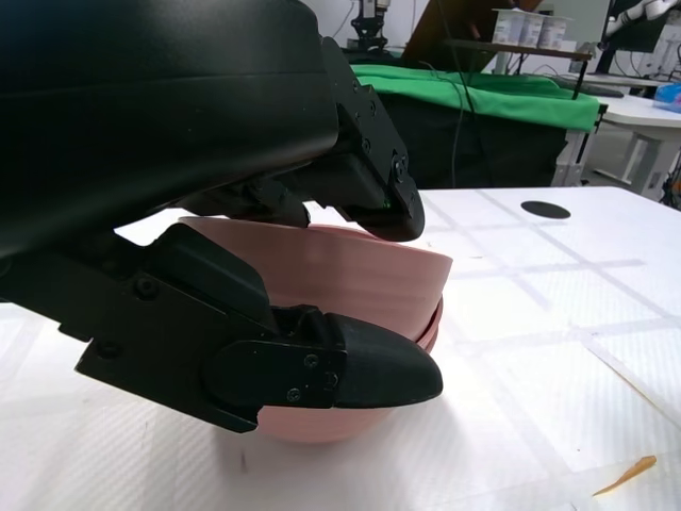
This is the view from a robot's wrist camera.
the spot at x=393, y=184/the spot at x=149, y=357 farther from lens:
the spot at x=393, y=184
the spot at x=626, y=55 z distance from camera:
295 cm
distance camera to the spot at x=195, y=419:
21 cm
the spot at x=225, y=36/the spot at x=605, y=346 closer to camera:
the spot at x=225, y=36
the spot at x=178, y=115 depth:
6 cm
